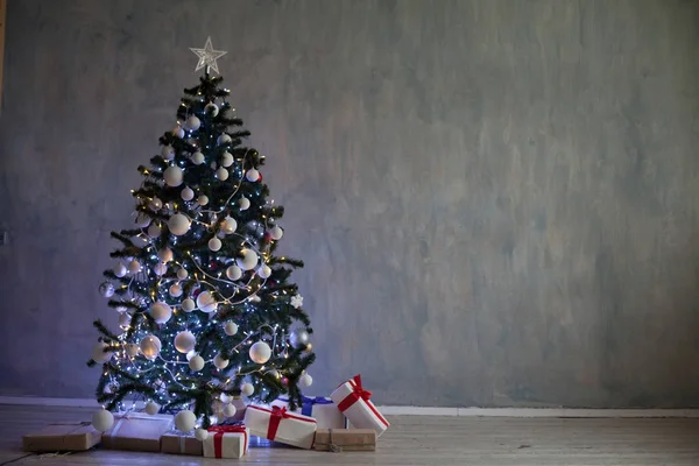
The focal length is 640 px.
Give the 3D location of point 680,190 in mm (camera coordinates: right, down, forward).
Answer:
(2048, -263, 3961)

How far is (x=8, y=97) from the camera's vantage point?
156 inches

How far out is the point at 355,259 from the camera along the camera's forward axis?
390 centimetres

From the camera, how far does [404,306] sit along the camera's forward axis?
12.8ft

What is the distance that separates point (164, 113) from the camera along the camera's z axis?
3939 millimetres

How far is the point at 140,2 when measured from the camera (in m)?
3.97

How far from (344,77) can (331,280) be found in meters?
1.25

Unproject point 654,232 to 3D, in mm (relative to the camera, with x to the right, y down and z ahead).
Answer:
(1874, -4, 3941)

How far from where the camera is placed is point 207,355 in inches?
116

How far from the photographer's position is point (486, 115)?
3.96 m

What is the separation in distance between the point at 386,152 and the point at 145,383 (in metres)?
1.93

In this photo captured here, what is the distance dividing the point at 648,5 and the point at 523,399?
2568mm

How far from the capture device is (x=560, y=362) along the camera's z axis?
3.89m

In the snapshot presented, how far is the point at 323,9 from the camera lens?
3973 millimetres

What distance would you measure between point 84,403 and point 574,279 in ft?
10.0

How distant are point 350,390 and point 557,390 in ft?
4.71

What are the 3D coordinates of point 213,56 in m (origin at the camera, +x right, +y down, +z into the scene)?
(-0.70, -0.90, 3.28)

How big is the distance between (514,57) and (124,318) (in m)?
2.74
